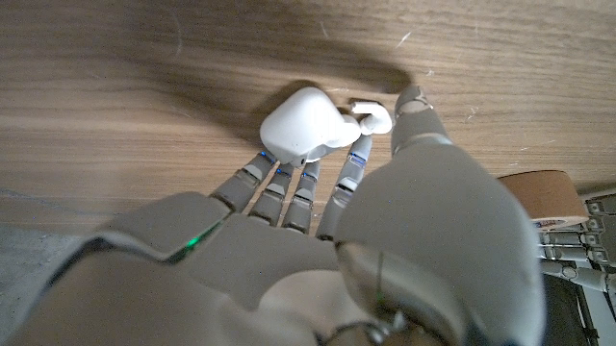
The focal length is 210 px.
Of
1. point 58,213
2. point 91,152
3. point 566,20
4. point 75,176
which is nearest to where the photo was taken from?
point 566,20

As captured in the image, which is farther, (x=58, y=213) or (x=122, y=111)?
(x=58, y=213)

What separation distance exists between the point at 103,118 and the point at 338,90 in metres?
0.169

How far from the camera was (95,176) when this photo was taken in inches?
9.44

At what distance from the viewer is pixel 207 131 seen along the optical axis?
0.169 metres

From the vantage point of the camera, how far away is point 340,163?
0.729ft

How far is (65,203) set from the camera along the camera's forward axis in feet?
1.059

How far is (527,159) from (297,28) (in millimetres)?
261

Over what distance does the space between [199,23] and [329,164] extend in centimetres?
15.3

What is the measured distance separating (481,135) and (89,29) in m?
0.260

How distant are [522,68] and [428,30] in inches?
2.65

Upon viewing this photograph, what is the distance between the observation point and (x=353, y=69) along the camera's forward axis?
12.1cm

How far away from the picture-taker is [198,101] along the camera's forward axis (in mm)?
141

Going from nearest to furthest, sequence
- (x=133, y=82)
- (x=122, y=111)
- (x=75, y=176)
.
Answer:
(x=133, y=82)
(x=122, y=111)
(x=75, y=176)

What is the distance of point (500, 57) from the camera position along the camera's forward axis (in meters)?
0.115

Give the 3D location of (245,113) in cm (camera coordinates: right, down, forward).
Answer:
(-4.7, -4.4, 15.2)

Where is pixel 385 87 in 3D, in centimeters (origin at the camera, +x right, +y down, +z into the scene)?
(4.6, -5.3, 13.2)

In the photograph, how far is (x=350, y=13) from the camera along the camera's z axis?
95 mm

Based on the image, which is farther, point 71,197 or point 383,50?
point 71,197

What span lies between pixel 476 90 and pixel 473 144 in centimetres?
7.4

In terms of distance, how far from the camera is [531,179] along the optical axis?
244mm

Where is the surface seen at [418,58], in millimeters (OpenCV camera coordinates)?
(57, -61, 115)

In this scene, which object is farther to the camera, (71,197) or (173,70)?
(71,197)
